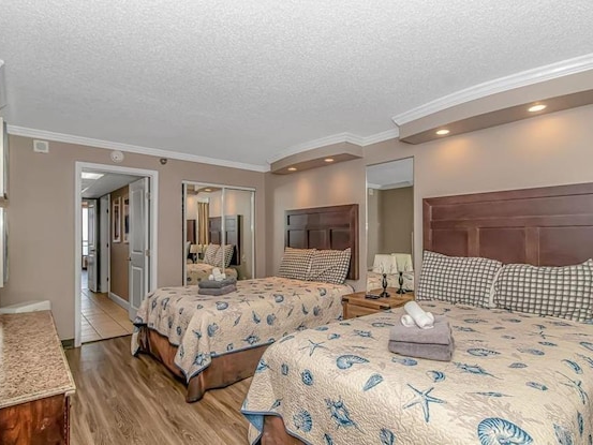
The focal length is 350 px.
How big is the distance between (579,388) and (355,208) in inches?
118

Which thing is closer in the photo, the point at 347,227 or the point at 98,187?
the point at 347,227

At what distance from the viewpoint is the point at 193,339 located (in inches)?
110

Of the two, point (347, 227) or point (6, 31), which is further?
point (347, 227)

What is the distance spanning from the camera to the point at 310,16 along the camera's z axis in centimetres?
182

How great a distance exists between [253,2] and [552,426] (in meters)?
2.13

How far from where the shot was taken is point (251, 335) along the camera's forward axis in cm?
307

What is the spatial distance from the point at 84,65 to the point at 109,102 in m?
0.65

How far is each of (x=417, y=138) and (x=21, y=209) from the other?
420 cm

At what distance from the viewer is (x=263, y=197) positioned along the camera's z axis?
578cm

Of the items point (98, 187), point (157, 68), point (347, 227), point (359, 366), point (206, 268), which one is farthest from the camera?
point (98, 187)

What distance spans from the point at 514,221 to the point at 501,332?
46.8 inches

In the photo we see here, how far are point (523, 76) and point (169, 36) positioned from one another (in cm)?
241

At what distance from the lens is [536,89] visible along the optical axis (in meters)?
2.44

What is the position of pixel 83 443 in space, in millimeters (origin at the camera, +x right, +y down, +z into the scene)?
(-1344, 1392, 2195)

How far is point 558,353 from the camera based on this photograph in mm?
1671

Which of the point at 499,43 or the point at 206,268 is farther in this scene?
the point at 206,268

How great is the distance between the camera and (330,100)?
2.94 metres

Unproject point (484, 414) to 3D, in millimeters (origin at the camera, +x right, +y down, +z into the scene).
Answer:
(628, 642, 1145)

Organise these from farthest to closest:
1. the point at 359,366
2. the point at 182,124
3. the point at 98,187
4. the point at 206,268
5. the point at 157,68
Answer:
the point at 98,187 → the point at 206,268 → the point at 182,124 → the point at 157,68 → the point at 359,366

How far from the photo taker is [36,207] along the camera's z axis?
3.81 meters

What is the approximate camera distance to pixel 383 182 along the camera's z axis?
3984mm

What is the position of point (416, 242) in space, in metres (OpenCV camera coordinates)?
(1.24, 0.21, 3.55)
